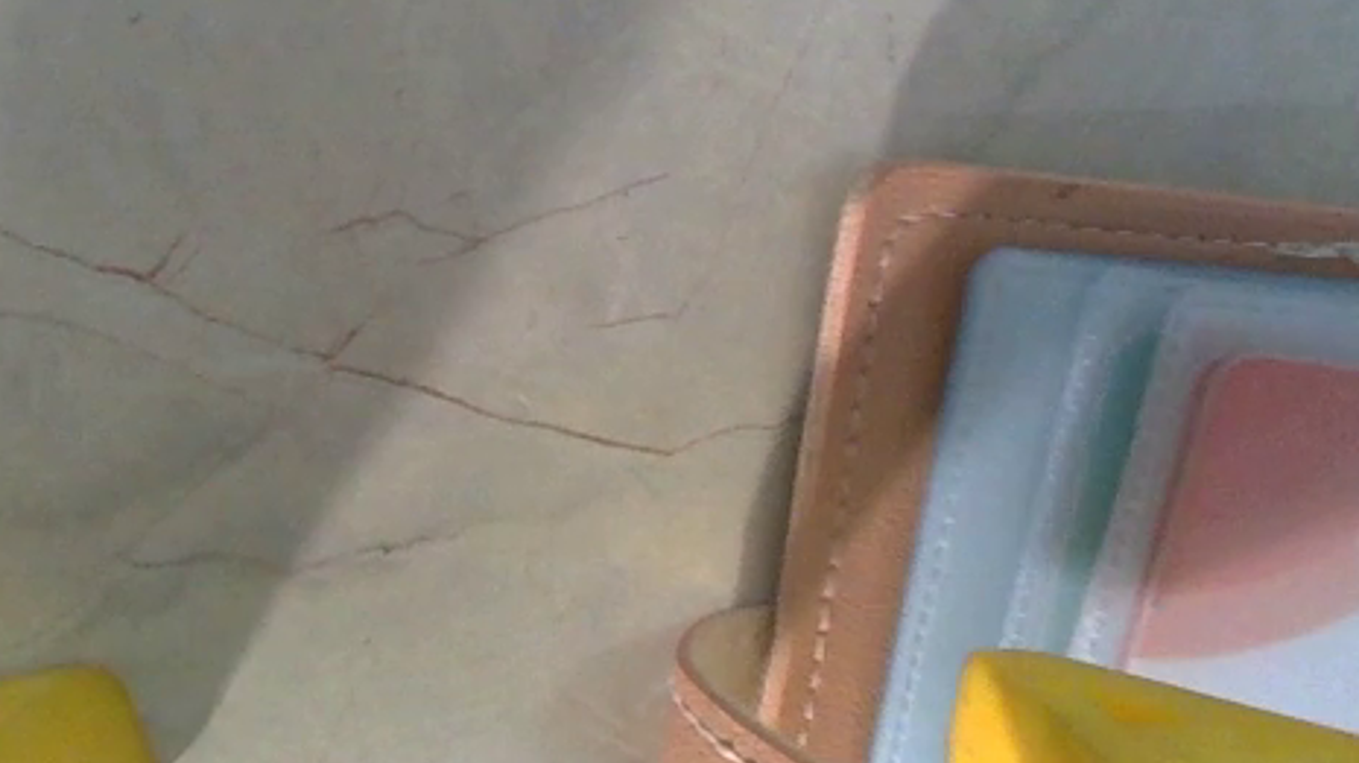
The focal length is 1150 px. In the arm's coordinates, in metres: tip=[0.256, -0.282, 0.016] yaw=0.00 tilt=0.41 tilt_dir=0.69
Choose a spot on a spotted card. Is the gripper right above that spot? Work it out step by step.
Spotted card: pixel (1325, 524)
Spot straight below the gripper: (504, 678)
Offset right in the picture ≈ 0.061 m
Offset up in the picture ≈ 0.015 m
Picture right, in the arm's axes = (cos(yaw), sin(yaw)) = (cos(0.00), sin(0.00)) = (1.000, 0.000)
Picture up, in the arm's axes = (-sin(yaw), cos(yaw)) = (0.000, 1.000)
Move = offset right × picture right + offset up × picture up = 0.061 × (1.000, 0.000) + 0.015 × (0.000, 1.000) = (0.061, 0.015) m
Goal = tip + move = (0.256, -0.282) + (0.061, 0.015) = (0.317, -0.267) m
Distance to move = √(0.061² + 0.015²) = 0.063 m
Lined up (within 0.02 m)? 0.063 ≥ 0.02, so no
